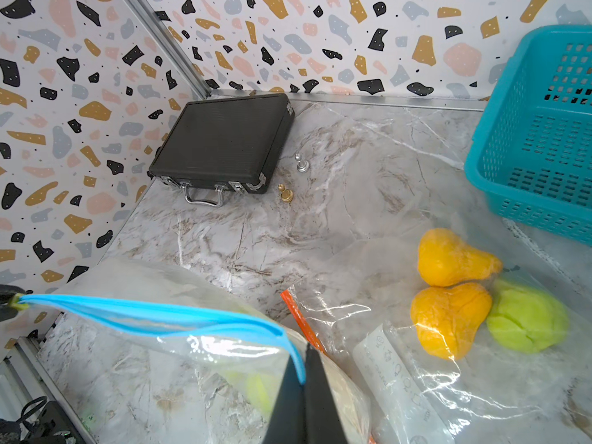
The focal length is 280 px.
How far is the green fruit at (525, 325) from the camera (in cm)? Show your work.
True size ≈ 6.2 cm
Opposite edges: (518, 351), (536, 289)
Apparent size = √((536 − 518)² + (351 − 289)²) = 65 px
Depth = focal length × true size / apparent size = 280 × 6.2 / 65 = 26.7 cm
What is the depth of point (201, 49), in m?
0.722
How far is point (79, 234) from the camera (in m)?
0.669
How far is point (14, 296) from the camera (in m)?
0.185
